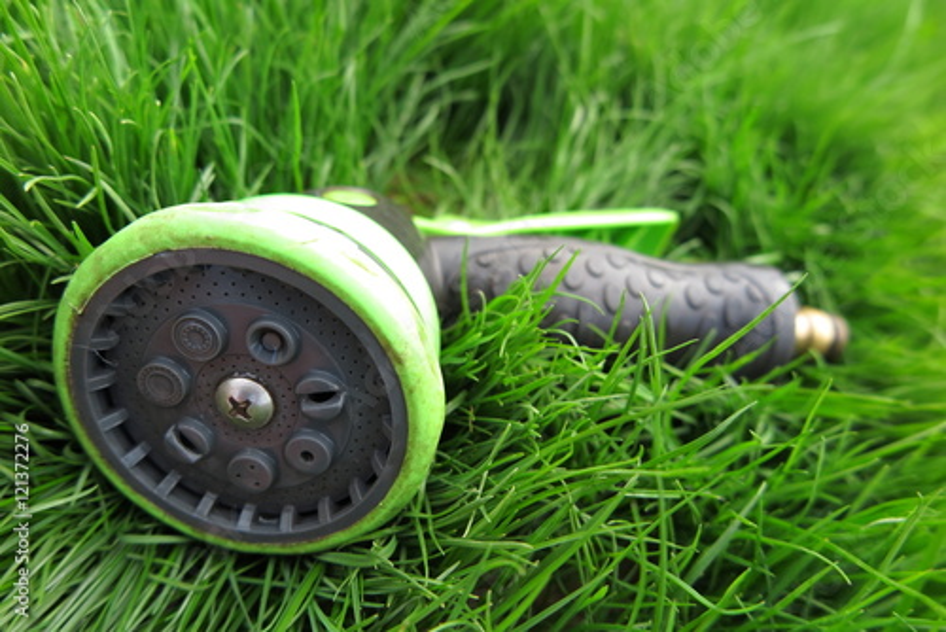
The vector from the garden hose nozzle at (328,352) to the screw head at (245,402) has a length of 19 mm.
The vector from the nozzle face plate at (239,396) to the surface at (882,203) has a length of 203 mm.
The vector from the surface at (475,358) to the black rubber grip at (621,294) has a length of 33 mm.
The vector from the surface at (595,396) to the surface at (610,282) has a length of 29 mm.
